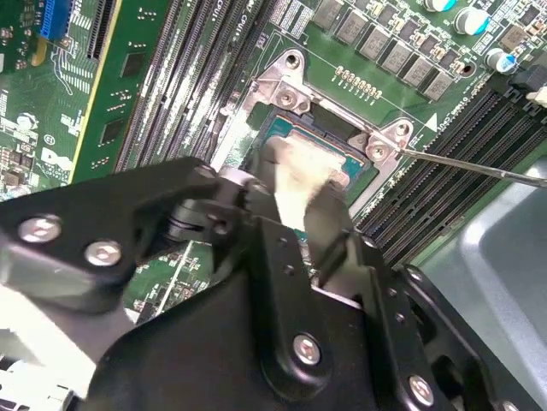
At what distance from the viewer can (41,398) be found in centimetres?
22.0

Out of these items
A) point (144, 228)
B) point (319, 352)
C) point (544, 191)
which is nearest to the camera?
point (319, 352)

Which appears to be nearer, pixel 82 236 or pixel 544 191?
pixel 82 236

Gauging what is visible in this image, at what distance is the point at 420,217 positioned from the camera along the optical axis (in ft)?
0.562

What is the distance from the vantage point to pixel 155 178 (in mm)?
93

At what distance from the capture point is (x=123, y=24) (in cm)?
10.4

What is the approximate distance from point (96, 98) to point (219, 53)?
0.049 metres

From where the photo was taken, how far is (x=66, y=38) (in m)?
0.135

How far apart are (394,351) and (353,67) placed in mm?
106

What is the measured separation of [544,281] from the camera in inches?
5.24

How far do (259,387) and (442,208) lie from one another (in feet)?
0.467

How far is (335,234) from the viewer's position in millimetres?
127

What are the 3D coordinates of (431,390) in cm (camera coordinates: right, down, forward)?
(3.3, 3.8, 6.8)

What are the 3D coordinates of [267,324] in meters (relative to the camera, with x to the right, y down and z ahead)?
(-0.001, 0.023, 0.065)

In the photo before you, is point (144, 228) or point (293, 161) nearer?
point (144, 228)

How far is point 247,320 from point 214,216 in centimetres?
3.9

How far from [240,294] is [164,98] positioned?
10.2 centimetres

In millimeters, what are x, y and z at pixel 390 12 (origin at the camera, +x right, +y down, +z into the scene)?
(43, -70, 123)

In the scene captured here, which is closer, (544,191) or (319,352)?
(319,352)

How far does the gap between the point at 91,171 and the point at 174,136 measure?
0.038 meters

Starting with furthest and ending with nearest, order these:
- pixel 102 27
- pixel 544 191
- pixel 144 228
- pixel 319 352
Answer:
pixel 544 191 → pixel 102 27 → pixel 144 228 → pixel 319 352

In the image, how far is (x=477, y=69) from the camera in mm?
133

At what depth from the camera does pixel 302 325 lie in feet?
0.218
